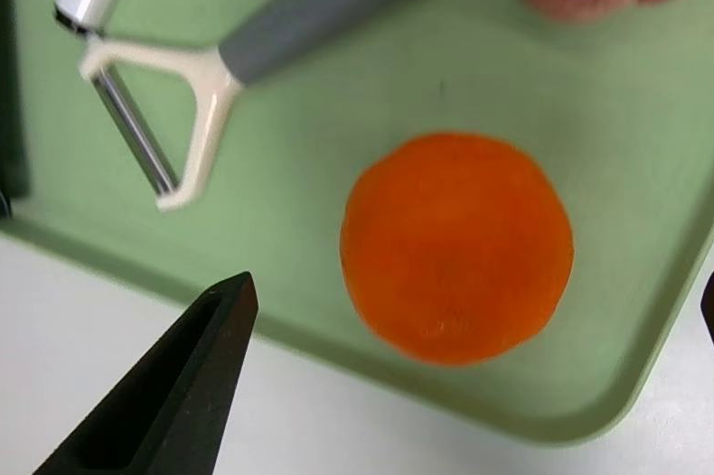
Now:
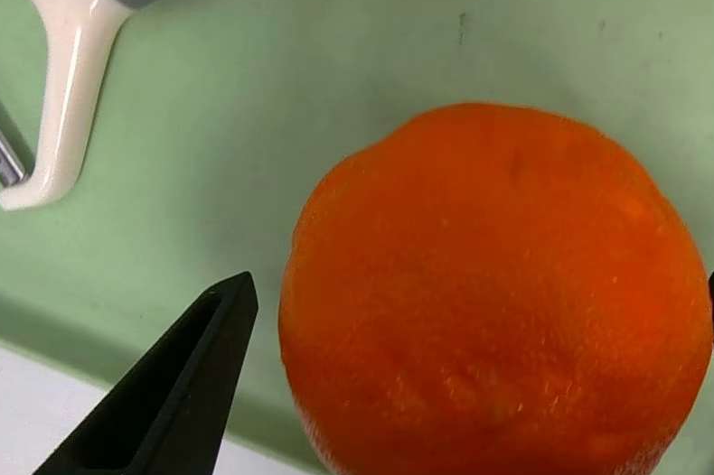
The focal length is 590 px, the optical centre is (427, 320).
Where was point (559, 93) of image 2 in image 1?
[503, 127]
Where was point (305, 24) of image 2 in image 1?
[349, 91]
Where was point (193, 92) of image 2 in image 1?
[280, 133]
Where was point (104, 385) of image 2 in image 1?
hidden
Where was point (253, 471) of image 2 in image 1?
[313, 382]
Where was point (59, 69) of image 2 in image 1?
[201, 122]
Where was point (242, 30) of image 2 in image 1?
[311, 95]
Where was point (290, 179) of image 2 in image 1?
[339, 185]
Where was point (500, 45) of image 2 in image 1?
[466, 100]
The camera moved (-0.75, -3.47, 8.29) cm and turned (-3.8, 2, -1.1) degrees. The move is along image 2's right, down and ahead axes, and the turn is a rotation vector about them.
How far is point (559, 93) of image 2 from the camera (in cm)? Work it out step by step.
Same point in image 1: (503, 127)
Lens distortion: small
With the camera's turn undone = (503, 127) rotated by (3.8, -2, 1.1) degrees = (488, 85)
Disparity in x = 488 - 559 = -71 px
Pixels from centre = 488 - 427 = 61 px
Depth = (focal length · move right - pixels from centre · move ahead) / disparity = (590 · (-0.75) - 61 · 8.29) / (-71) = (-442.5 - 505.69) / (-71) = -948.19 / (-71) = 13.4 cm
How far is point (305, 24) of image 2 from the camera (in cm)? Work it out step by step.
Same point in image 1: (349, 91)
Lens distortion: small
With the camera's turn undone = (349, 91) rotated by (3.8, -2, 1.1) degrees = (330, 42)
Disparity in x = 330 - 305 = 25 px
Pixels from centre = 330 - 427 = -97 px
Depth = (focal length · move right - pixels from centre · move ahead) / disparity = (590 · (-0.75) - (-97) · 8.29) / 25 = (-442.5 - (-804.13)) / 25 = 361.63 / 25 = 14.5 cm
